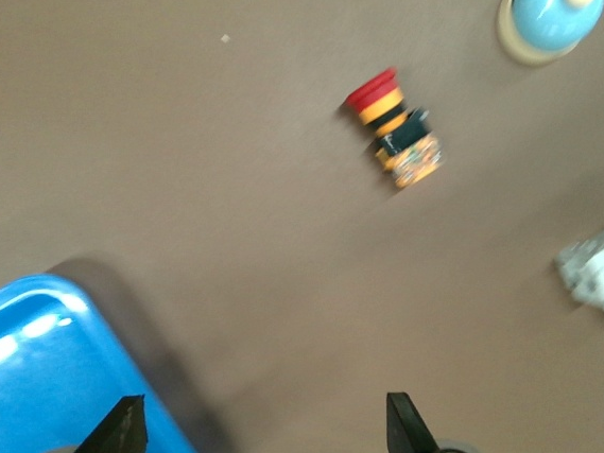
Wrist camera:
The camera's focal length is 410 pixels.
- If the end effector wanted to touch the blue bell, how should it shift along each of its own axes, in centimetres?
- right by 18.5 cm / up by 20.1 cm / forward by 14.2 cm
